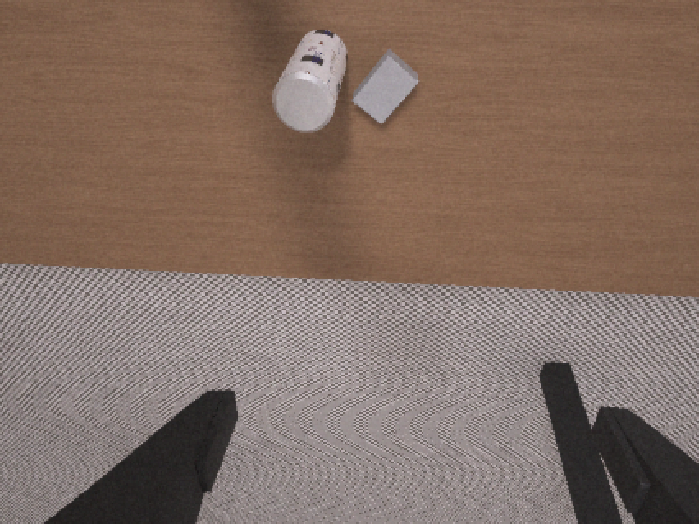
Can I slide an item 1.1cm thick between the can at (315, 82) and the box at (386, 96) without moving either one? Yes.
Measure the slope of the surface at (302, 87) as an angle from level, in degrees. 2
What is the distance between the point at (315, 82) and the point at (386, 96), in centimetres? 13.3
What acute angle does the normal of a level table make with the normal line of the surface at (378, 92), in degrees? 0
